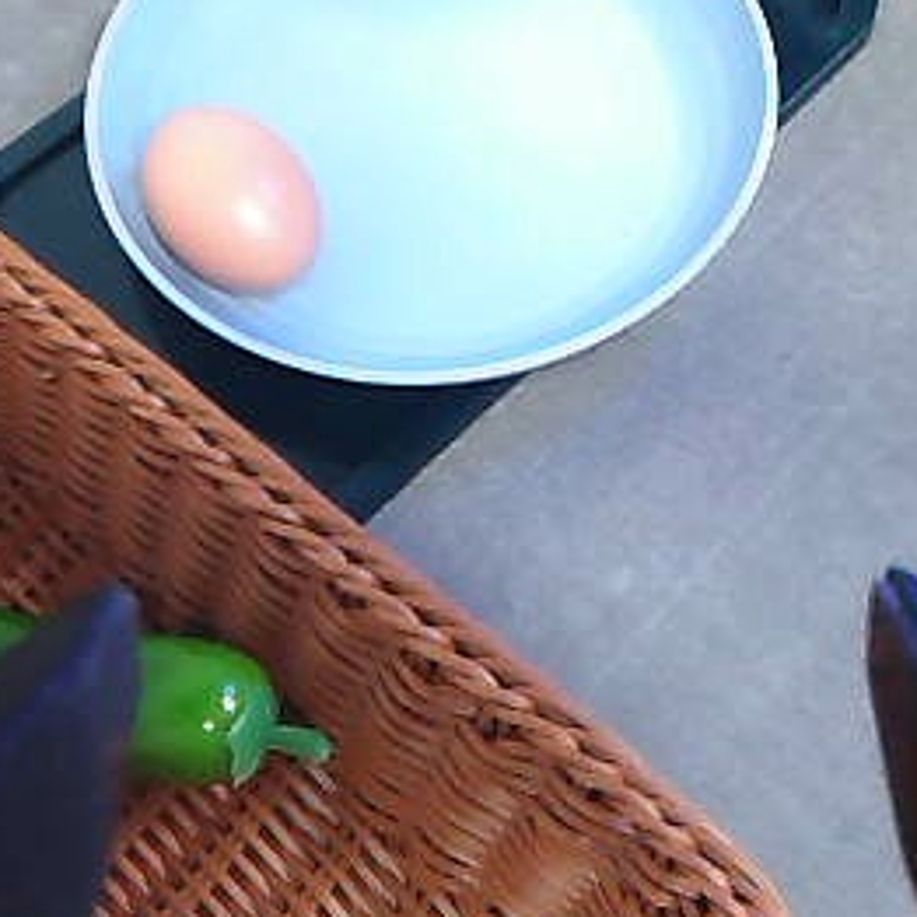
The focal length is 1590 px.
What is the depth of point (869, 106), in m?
0.499
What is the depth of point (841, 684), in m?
0.398
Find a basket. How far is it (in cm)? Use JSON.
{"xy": [477, 894], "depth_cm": 36.0}
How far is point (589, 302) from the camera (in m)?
0.440
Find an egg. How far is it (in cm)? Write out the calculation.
Location: (229, 201)
Edges: (159, 127), (302, 271)
Span in the image = √((302 − 159)² + (271 − 127)²) = 203 px
Real span ≈ 5.5 cm
Distance from the camera = focal length × real span / span in the image = 1590 × 5.5 / 203 = 43.1 cm
